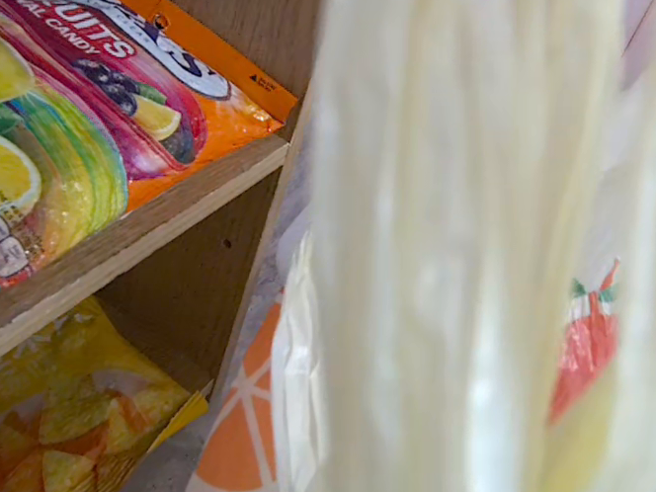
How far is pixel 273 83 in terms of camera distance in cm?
29.4

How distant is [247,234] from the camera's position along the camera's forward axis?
1.120 ft

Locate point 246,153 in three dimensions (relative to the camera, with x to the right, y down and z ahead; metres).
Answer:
(-0.032, -0.036, 0.289)

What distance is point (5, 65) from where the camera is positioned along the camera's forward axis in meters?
0.22

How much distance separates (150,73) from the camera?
254 millimetres

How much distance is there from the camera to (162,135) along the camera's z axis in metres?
0.24

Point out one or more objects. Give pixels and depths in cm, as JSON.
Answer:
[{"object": "yellow chip packet", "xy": [18, 459], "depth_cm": 31.8}]

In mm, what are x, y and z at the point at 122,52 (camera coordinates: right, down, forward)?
(-71, -65, 254)

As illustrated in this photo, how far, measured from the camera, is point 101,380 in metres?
0.35

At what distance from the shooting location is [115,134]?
0.23 m

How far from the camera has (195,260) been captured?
36.6cm
